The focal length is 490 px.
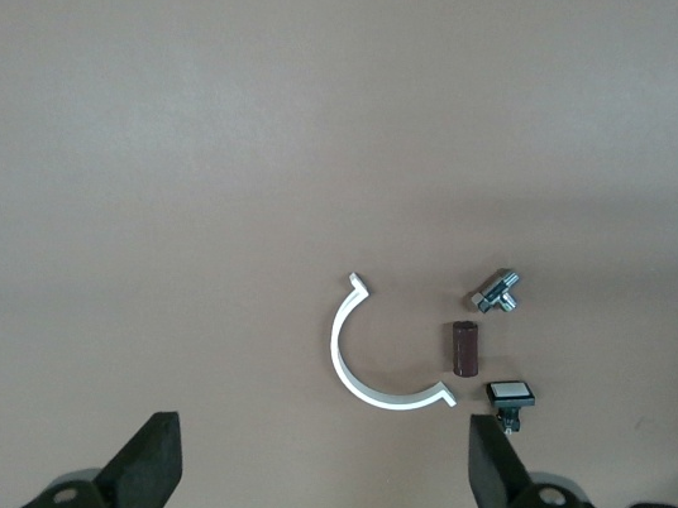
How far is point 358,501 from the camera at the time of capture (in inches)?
25.00

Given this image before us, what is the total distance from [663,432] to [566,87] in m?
0.450

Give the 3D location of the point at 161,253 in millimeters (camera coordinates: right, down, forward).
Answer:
(-208, -1, 581)

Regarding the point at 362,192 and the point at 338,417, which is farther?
the point at 338,417

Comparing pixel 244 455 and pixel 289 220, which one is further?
pixel 244 455

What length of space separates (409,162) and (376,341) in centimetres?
21.6

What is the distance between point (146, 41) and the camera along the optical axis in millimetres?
536

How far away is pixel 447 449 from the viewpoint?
0.617m

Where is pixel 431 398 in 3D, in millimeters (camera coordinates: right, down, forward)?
(113, 176, 590)

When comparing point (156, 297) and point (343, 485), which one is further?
point (343, 485)

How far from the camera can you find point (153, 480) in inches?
5.22

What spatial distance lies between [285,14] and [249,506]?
1.975ft

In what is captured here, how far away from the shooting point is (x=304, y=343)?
0.595m

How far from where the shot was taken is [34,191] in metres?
0.571

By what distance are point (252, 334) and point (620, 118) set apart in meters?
0.491

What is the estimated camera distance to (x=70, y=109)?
55.2 cm

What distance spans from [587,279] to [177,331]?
0.495m

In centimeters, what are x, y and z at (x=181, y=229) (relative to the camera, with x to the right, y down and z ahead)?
(-18.2, -2.9, 57.4)

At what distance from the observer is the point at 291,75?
0.537 meters

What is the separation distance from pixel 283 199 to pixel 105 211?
20.7 centimetres

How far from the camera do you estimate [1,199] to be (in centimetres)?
57.4
